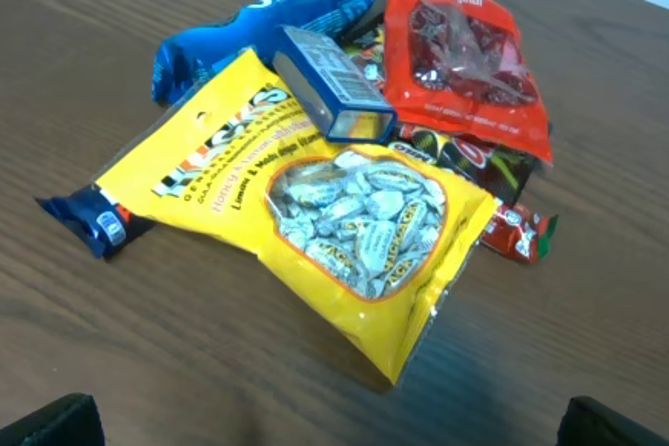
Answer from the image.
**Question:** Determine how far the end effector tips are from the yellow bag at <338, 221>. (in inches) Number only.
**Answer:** 5.3

